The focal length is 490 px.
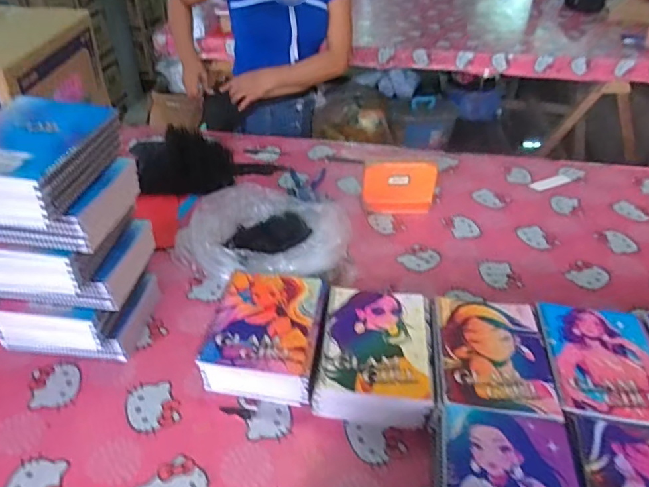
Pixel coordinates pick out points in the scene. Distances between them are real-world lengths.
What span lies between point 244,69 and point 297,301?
3.009ft

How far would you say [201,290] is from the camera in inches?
35.42

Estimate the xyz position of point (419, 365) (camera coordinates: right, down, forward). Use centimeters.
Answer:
(13.2, 17.1, 68.8)

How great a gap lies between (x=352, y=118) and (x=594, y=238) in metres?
1.559

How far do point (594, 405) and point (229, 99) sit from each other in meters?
1.193

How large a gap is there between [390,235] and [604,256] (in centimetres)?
44.2

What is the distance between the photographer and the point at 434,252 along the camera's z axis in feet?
3.348

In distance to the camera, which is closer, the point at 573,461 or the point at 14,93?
the point at 573,461

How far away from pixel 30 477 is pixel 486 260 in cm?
84.5

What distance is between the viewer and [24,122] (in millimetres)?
633

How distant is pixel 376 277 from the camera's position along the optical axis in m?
0.943

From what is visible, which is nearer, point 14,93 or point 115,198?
point 115,198

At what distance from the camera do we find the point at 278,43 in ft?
4.576

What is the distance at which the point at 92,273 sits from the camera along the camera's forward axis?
2.200 feet

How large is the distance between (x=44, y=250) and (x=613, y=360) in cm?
78.4

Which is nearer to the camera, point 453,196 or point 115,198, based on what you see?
point 115,198

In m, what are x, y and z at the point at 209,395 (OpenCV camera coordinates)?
(-0.170, 0.224, 0.719)

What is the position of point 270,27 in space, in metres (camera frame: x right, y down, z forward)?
(-0.150, -0.595, 1.374)

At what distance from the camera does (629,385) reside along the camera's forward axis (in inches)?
26.72

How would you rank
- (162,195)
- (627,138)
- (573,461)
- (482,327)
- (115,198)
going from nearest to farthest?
1. (573,461)
2. (115,198)
3. (482,327)
4. (162,195)
5. (627,138)

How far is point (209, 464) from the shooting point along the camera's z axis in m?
0.638

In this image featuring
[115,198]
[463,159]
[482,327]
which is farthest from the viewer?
[463,159]

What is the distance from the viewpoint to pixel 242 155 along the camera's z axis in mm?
1339
